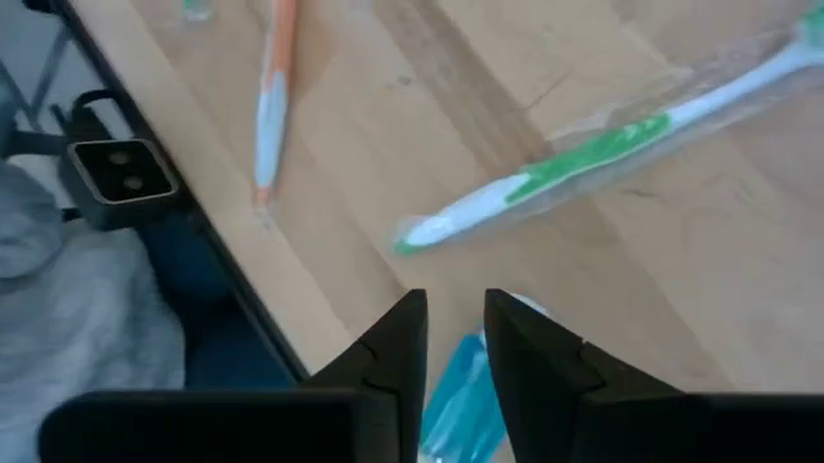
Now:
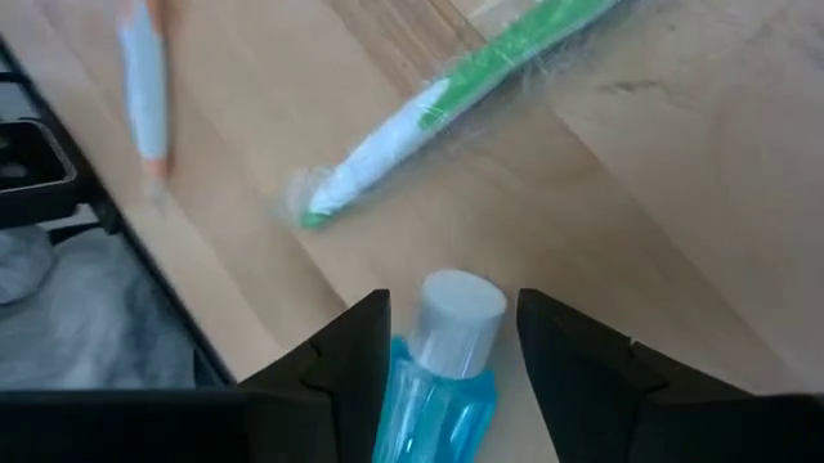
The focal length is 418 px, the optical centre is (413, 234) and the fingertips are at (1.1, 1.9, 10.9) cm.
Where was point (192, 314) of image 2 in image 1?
[267, 309]
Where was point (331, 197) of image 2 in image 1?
[428, 236]
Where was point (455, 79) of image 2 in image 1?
[534, 175]
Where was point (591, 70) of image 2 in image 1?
[619, 180]
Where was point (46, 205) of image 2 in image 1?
[155, 211]
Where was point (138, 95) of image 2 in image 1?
[264, 141]
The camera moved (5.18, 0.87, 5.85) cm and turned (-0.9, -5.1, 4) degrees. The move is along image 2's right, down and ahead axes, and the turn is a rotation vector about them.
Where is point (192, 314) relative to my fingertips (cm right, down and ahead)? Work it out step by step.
Match in image 1: (267, 309)
Lens distortion: small
With the camera's turn undone = (267, 309) rotated by (0.9, 5.1, -4) degrees = (313, 309)
Parallax in x = 313 − 192 = 121 px
Pixels from centre = 313 − 413 = -100 px
Depth = (focal length × move right − pixels from centre × move ahead) / parallax = (418 × 5.18 − (-100) × 5.85) / 121 = (2165.24 − (-585)) / 121 = 2750.24 / 121 = 22.7 cm
Right of the camera = (x − centre x) × depth / focal length = (192 − 413) × 22.7 / 418 = -12.0 cm
Down from the camera = (y − centre y) × depth / focal length = (314 − 234) × 22.7 / 418 = 4.3 cm
Offset = (right, down, depth) − fingertips = (-12.0, 4.3, 22.7) − (1.1, 1.9, 10.9) = (-13.1, 2.4, 11.8) cm
Would the fingertips close on that exact spot? no
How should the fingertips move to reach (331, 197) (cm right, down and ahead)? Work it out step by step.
Match in image 1: (428, 236)
Lens distortion: small
With the camera's turn undone = (428, 236) rotated by (0.9, 5.1, -4) degrees = (465, 227)
Parallax in x = 465 − 331 = 134 px
Pixels from centre = 465 − 413 = 52 px
Depth = (focal length × move right − pixels from centre × move ahead) / parallax = (418 × 5.18 − 52 × 5.85) / 134 = (2165.24 − 304.2) / 134 = 1861.04 / 134 = 13.9 cm
Right of the camera = (x − centre x) × depth / focal length = (331 − 413) × 13.9 / 418 = -2.7 cm
Down from the camera = (y − centre y) × depth / focal length = (197 − 234) × 13.9 / 418 = -1.2 cm
Offset = (right, down, depth) − fingertips = (-2.7, -1.2, 13.9) − (1.1, 1.9, 10.9) = (-3.8, -3.1, 3.0) cm
Would the fingertips close on that exact spot? no
